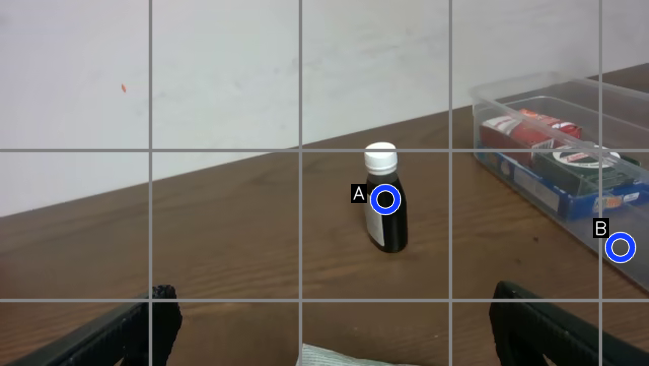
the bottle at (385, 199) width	40 millimetres.
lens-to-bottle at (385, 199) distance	313 millimetres.
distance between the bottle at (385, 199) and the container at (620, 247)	198 millimetres.
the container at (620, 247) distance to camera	273 millimetres.
